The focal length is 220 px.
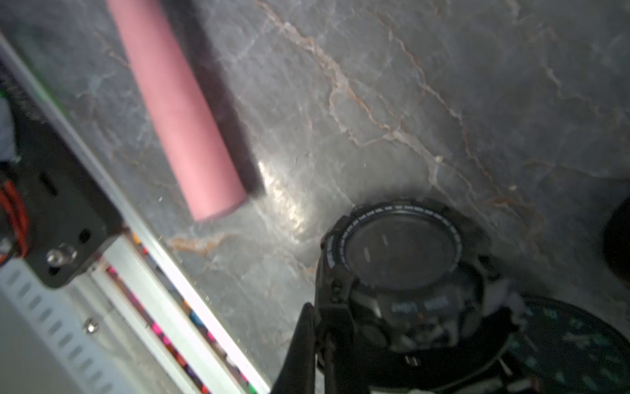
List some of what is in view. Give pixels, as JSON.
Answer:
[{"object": "watch", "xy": [400, 252]}]

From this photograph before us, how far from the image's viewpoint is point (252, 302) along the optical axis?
12.8cm

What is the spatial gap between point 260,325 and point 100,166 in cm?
12.9

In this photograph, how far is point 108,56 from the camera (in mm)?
119

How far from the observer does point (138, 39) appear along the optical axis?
0.276 ft

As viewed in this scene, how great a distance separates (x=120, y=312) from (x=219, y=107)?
143 millimetres

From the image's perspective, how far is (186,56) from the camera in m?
0.111

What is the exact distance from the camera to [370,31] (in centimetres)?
9.7

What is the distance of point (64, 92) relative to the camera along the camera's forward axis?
4.99 inches

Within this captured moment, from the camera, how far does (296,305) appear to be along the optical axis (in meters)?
0.124

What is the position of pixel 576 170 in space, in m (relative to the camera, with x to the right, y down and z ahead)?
(0.110, -0.008, 0.093)

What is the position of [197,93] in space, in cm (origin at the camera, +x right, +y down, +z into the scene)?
(-5.1, -3.9, 9.4)

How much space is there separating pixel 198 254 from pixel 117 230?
5.4 centimetres

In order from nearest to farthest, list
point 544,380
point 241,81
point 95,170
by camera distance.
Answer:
point 544,380 → point 241,81 → point 95,170

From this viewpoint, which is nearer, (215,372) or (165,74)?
(165,74)

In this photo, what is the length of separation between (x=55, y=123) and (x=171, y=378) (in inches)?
6.57

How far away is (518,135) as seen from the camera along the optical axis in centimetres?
9.4

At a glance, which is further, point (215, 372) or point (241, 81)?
point (215, 372)
